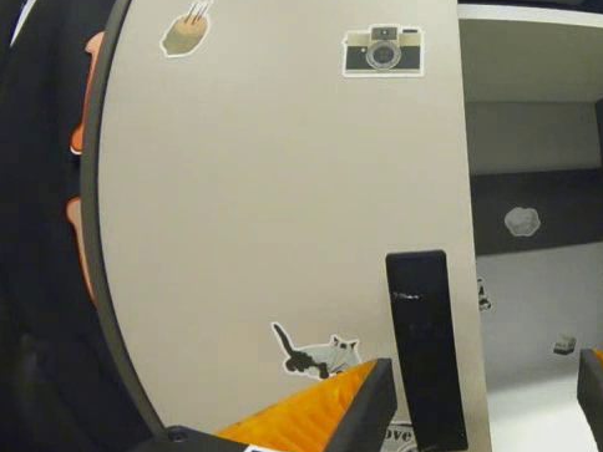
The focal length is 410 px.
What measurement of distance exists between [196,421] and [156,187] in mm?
194

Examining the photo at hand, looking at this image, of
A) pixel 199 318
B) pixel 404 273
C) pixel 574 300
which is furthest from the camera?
pixel 574 300

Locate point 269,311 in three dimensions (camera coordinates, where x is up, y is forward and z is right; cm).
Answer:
(-5.9, 24.4, -2.3)

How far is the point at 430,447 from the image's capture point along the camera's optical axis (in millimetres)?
193

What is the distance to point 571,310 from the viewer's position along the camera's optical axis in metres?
0.445

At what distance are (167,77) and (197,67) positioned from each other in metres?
0.026

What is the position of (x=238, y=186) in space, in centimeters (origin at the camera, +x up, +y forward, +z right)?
(2.6, 24.4, -4.0)

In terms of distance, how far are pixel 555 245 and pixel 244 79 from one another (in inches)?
17.35

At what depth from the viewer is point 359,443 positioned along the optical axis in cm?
10.6

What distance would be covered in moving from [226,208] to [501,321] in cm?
41.2

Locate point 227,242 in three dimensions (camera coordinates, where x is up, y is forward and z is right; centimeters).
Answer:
(-1.2, 24.8, -4.7)

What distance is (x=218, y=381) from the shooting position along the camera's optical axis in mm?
261

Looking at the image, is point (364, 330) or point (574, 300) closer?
point (364, 330)

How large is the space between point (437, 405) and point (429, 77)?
0.214 metres

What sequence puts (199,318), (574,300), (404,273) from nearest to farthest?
(404,273) < (199,318) < (574,300)

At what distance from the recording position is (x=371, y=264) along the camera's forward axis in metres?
0.225

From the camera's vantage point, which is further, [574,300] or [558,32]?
[574,300]

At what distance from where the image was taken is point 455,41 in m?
0.206

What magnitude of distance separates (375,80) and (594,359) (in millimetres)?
202

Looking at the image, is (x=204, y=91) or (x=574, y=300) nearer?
(x=204, y=91)

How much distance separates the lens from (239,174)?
0.243 metres

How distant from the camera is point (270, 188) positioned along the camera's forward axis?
23.8 cm

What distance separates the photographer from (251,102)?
0.241 m
